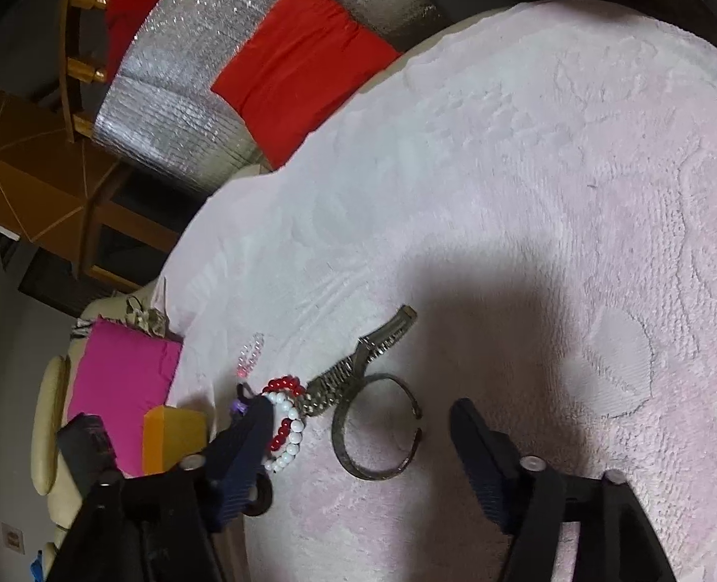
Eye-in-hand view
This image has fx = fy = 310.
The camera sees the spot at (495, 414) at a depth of 12.7 cm.
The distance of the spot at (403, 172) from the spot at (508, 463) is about 23.3 cm.
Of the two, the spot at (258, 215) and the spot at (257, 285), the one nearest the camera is the spot at (257, 285).
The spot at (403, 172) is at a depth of 24.9 cm.
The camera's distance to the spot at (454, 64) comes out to 27.0 cm.
